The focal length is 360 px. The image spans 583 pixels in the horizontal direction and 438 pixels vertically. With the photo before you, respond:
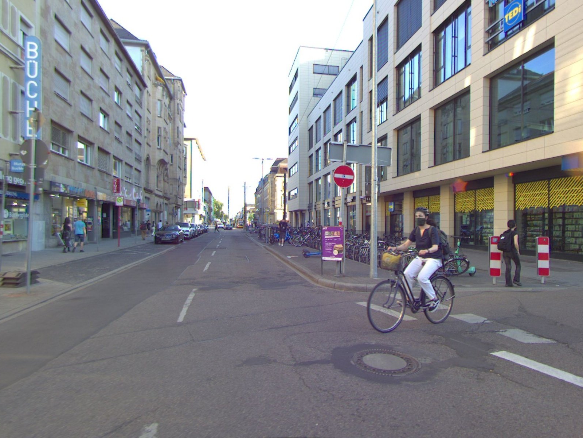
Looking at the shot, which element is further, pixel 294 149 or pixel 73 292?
pixel 294 149

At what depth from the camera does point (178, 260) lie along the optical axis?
15139 mm

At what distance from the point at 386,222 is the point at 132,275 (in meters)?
24.3

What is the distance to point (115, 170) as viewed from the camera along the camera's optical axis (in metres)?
33.6

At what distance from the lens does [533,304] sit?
23.0ft

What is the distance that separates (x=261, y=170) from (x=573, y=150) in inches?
1245

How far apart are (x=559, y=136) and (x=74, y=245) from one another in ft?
78.8

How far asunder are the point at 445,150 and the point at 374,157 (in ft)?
171

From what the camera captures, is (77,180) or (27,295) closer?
(27,295)

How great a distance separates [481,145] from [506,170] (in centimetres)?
159

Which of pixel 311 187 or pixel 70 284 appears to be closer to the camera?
pixel 70 284

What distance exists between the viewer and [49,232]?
66.7 ft

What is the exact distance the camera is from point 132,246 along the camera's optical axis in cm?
2303

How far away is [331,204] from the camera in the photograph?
1823 inches

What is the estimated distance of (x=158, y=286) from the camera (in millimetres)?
8771

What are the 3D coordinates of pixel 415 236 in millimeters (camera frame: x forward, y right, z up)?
(5494, 1908, -262)

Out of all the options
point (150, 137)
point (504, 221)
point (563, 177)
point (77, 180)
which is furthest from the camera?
point (150, 137)

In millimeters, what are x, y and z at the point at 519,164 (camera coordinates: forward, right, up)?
(14850, 9489, 2179)

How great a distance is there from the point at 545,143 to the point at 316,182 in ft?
143

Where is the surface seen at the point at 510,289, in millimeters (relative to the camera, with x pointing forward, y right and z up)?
(8906, 5477, -1684)

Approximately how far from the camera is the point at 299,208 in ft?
213

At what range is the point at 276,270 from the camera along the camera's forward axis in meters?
11.5

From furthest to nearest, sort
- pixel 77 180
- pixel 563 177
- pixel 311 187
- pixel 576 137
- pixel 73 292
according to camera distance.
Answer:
pixel 311 187, pixel 77 180, pixel 563 177, pixel 576 137, pixel 73 292
